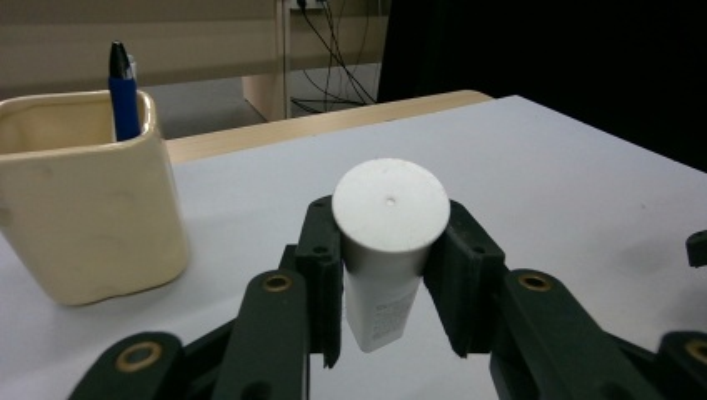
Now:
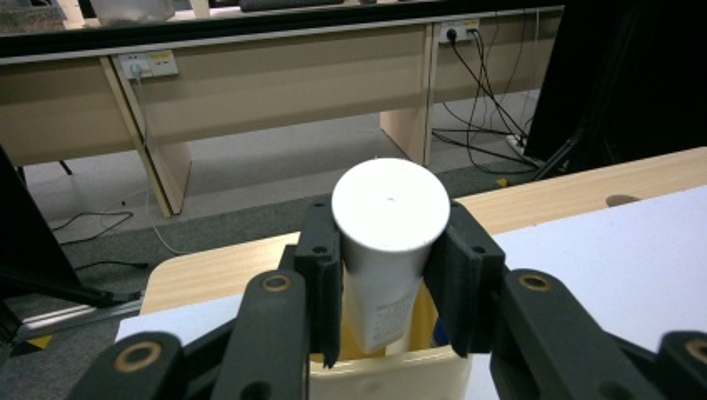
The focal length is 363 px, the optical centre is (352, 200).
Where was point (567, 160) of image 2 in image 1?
hidden
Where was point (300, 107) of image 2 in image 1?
[144, 67]
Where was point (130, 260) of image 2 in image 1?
out of view
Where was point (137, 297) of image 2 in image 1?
out of view
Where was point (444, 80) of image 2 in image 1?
[299, 48]
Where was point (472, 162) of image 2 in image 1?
hidden
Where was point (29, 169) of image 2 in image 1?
out of view
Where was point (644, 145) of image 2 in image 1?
hidden
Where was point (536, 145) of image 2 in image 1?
hidden
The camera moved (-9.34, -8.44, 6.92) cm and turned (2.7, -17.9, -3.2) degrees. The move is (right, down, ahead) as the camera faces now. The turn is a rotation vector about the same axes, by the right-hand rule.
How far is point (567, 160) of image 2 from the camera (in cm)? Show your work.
Same point in image 1: hidden, so can't triangulate
Depth ≈ 141.6 cm
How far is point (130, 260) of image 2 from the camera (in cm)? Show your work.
Same point in image 1: out of view, so can't triangulate
Depth ≈ 140.3 cm
